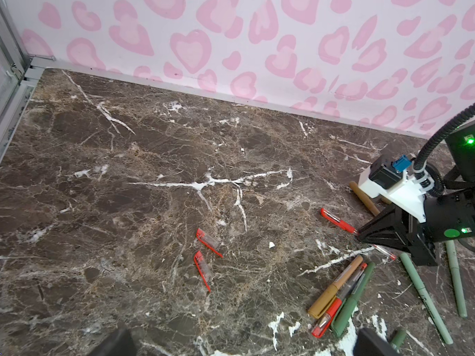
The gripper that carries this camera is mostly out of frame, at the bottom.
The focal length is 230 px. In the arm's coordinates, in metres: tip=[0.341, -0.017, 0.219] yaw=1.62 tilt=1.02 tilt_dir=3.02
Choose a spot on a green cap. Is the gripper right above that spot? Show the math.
Green cap: at (344, 316)
Where the gripper would land: (189, 350)
Offset right in the picture ~ 0.210 m
Offset up in the picture ~ 0.038 m
Picture right, in the arm's axes = (cos(yaw), sin(yaw)) = (cos(1.62), sin(1.62)) = (-0.049, 0.999)
Picture up, in the arm's axes = (-sin(yaw), cos(yaw)) = (-0.999, -0.049)
Move = offset right * picture right + offset up * picture up = 0.210 * (-0.049, 0.999) + 0.038 * (-0.999, -0.049) = (-0.048, 0.208) m
Target = tip + move = (0.341, -0.017) + (-0.048, 0.208) = (0.293, 0.191) m
Distance to move = sqrt((-0.048)**2 + 0.208**2) = 0.213 m
Lined up (within 0.02 m)? 0.213 >= 0.02, so no
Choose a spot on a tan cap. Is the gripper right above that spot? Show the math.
Tan cap: at (322, 306)
Where the gripper would land: (189, 350)
Offset right in the picture ~ 0.177 m
Offset up in the picture ~ 0.049 m
Picture right, in the arm's axes = (cos(yaw), sin(yaw)) = (cos(1.62), sin(1.62)) = (-0.049, 0.999)
Picture up, in the arm's axes = (-sin(yaw), cos(yaw)) = (-0.999, -0.049)
Move = offset right * picture right + offset up * picture up = 0.177 * (-0.049, 0.999) + 0.049 * (-0.999, -0.049) = (-0.058, 0.174) m
Target = tip + move = (0.341, -0.017) + (-0.058, 0.174) = (0.283, 0.157) m
Distance to move = sqrt((-0.058)**2 + 0.174**2) = 0.183 m
Lined up (within 0.02 m)? 0.183 >= 0.02, so no
